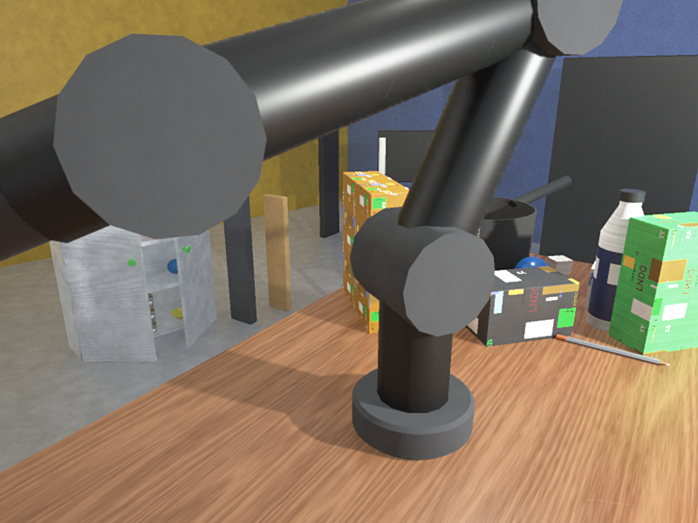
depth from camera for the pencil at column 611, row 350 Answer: 666mm
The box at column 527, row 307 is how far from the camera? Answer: 680mm
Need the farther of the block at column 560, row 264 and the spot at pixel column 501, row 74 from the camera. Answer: the block at column 560, row 264
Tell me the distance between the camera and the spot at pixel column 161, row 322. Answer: 2348mm
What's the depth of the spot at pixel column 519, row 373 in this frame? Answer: 622mm
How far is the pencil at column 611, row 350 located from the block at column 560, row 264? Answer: 289mm
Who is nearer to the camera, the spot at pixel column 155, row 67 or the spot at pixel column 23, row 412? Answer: the spot at pixel column 155, row 67
